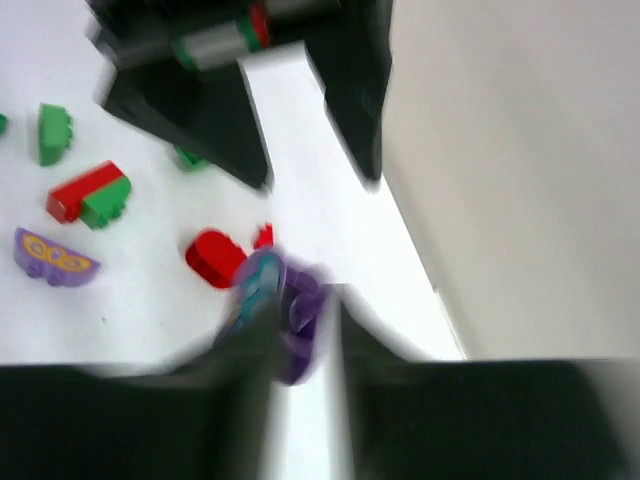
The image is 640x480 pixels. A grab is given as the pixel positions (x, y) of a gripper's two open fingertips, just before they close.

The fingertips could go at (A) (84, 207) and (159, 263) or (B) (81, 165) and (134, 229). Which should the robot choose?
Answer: B

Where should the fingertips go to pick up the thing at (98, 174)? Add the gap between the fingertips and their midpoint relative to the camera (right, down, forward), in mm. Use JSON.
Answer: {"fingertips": [[67, 180], [119, 230]], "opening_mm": 65, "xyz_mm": [-212, -35, 365]}

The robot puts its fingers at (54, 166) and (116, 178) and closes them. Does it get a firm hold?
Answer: No

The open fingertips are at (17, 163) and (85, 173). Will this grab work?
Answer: No

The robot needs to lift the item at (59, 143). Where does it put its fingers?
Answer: [[22, 138], [82, 146]]

